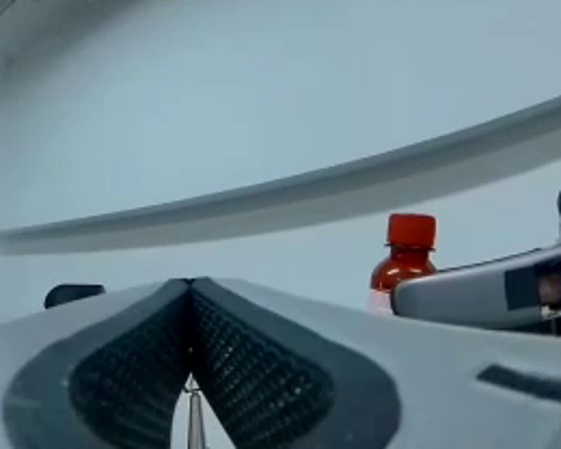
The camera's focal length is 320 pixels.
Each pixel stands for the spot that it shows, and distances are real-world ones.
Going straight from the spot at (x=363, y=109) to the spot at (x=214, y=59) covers 0.70 m.
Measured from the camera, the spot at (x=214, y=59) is 1.30 m away.
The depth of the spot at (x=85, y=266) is 1.61 m.
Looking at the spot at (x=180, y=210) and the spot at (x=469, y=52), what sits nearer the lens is the spot at (x=469, y=52).
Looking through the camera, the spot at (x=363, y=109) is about 1.09 m away.
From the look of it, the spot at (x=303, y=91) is 1.16 m from the camera.
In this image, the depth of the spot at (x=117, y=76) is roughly 1.50 m.
